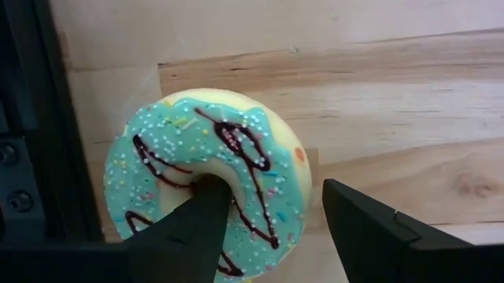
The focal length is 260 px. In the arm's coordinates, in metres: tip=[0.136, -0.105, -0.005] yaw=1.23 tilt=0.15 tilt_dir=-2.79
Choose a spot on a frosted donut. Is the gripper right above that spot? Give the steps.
Frosted donut: pixel (209, 177)
Going straight down, the gripper lands at: (277, 188)
Gap right in the image ≈ -0.024 m
Gap up in the image ≈ 0.013 m
Image right, in the arm's axes = (cos(yaw), sin(yaw)) = (cos(1.23), sin(1.23)) = (0.334, 0.942)
Image up, in the arm's axes = (-sin(yaw), cos(yaw)) = (-0.942, 0.334)
Move = gap right * image right + gap up * image up = -0.024 * (0.334, 0.942) + 0.013 * (-0.942, 0.334) = (-0.020, -0.018) m
Goal = tip + move = (0.136, -0.105) + (-0.020, -0.018) = (0.116, -0.123) m
Distance to move = sqrt((-0.020)^2 + (-0.018)^2) = 0.027 m
Lined up (within 0.02 m)? 0.027 >= 0.02, so no
